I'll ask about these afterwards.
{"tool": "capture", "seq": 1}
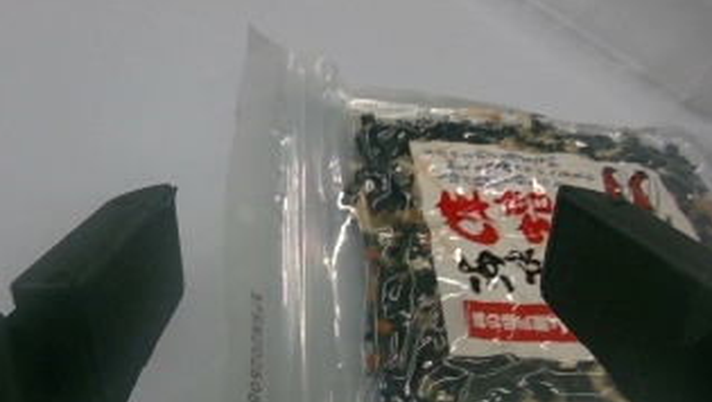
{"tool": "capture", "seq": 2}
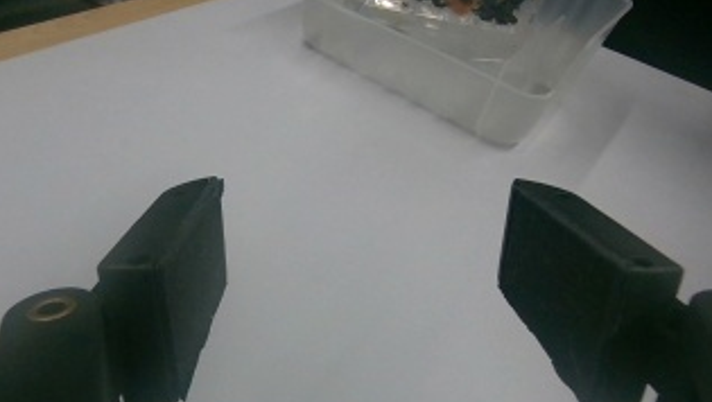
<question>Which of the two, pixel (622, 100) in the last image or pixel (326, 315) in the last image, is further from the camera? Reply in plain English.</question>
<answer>pixel (622, 100) in the last image</answer>
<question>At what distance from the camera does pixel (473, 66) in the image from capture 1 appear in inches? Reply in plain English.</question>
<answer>Depth: 11.5 inches.</answer>
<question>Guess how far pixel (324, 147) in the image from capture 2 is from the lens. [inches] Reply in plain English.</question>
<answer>About 13.5 inches.</answer>
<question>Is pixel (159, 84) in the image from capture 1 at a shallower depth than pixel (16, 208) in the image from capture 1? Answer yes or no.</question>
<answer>No.</answer>
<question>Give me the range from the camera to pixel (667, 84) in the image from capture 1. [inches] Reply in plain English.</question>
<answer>Its depth is about 12.2 inches.</answer>
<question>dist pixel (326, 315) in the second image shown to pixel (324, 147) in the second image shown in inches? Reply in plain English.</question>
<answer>Somewhere around 5.4 inches.</answer>
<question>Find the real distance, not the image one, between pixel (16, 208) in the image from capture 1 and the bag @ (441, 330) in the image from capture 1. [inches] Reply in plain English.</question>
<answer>~6.2 inches</answer>
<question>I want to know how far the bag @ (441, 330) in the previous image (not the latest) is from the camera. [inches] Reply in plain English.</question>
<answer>Its depth is about 6.3 inches.</answer>
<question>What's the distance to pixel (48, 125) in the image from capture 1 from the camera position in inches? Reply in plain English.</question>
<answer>Close to 7.9 inches.</answer>
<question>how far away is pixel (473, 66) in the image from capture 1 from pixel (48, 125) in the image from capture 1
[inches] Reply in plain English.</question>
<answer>About 8.7 inches, straight-line.</answer>
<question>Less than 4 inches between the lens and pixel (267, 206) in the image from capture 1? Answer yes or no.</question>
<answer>No.</answer>
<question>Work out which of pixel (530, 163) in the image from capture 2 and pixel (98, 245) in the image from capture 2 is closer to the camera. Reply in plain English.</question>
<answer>Should be pixel (98, 245) in the image from capture 2.</answer>
